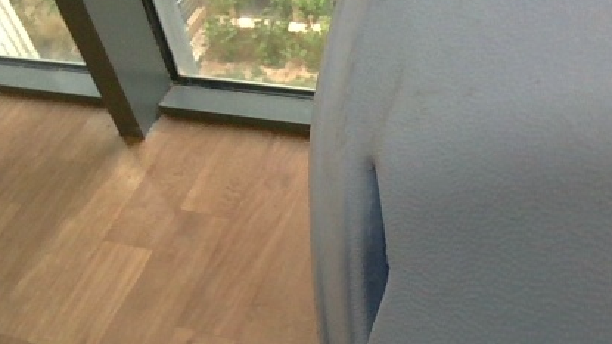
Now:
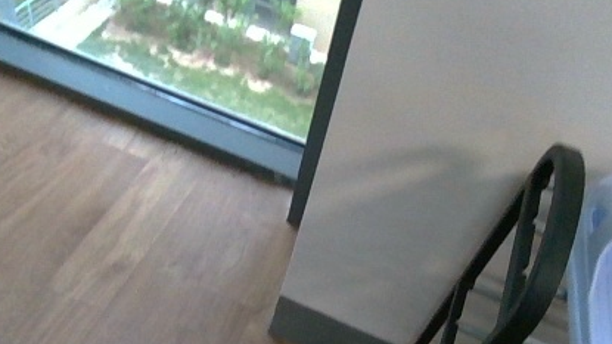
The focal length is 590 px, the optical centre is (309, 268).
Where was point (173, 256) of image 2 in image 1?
hidden
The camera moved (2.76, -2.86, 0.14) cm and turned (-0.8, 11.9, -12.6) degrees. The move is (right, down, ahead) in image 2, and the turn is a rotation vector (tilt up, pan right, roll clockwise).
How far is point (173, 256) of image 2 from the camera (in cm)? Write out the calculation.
Same point in image 1: hidden, so can't triangulate
Depth by eye ≈ 100.4 cm
